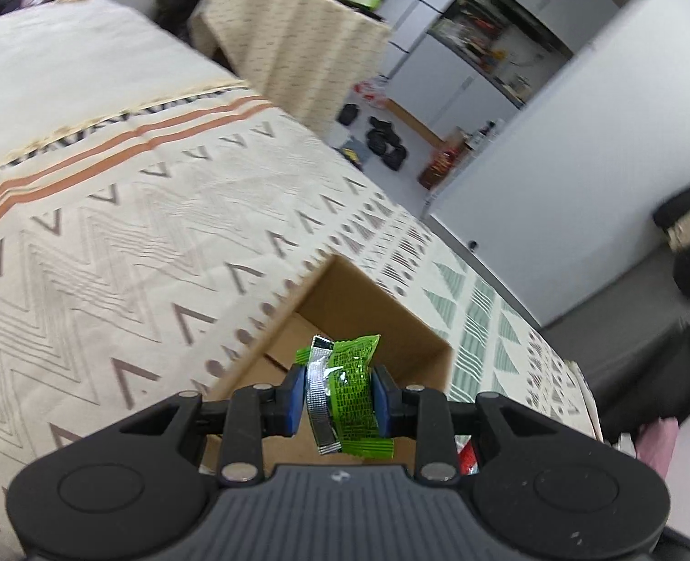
How far does the camera sit from the table near 114,260? Round it.
0.28 m

How far does the camera sit from the green snack packet near 350,389? Round it.
0.14 m

How far does the camera sit from the open cardboard box near 388,316? Round it.
0.32 m

How far does the camera sit from the spot at 199,120? Round it.
0.47 m

How far does the camera sit from the spot at 544,267? Round it.
1.49 m

How far does the camera sit from the spot at 62,381? Round it.
0.19 m

Is it the spot at 498,386 or the spot at 332,153 that's farther from the camera?
The spot at 332,153

From this vantage point, how far off is the spot at 616,298? Round it.
1.25 m

